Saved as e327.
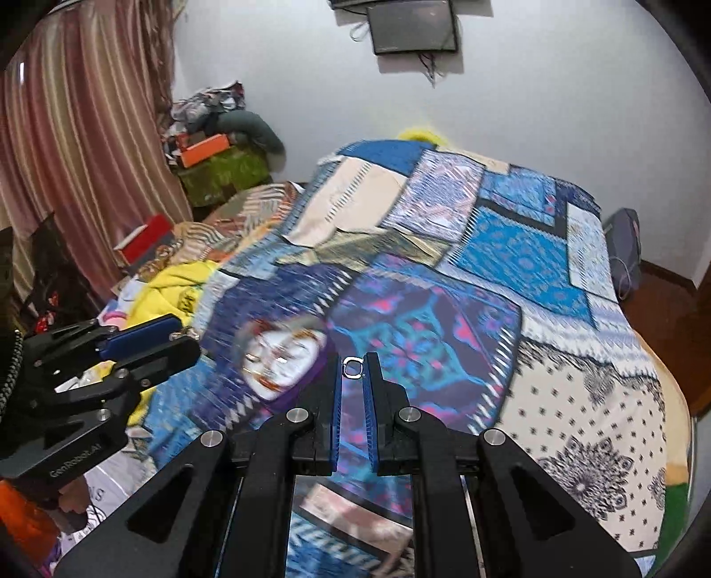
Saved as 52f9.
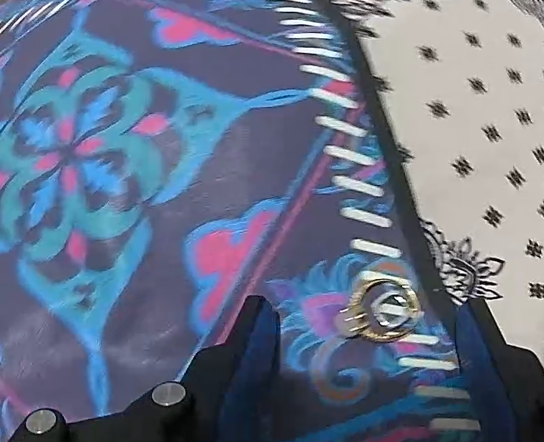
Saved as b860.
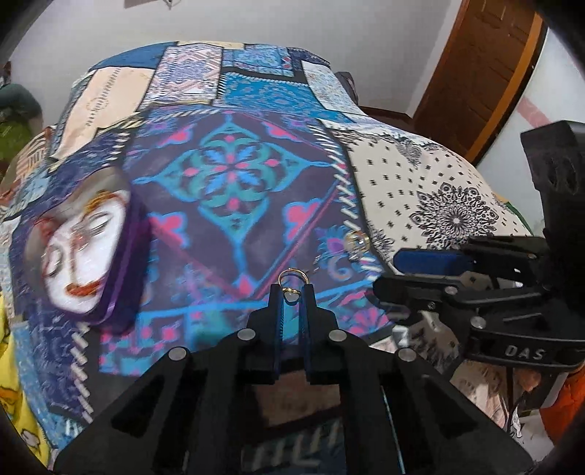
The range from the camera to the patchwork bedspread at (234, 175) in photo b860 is 6.2 inches.
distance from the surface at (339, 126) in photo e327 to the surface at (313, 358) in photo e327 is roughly 57.9 inches
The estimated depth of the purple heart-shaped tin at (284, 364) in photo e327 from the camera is 9.7 inches.
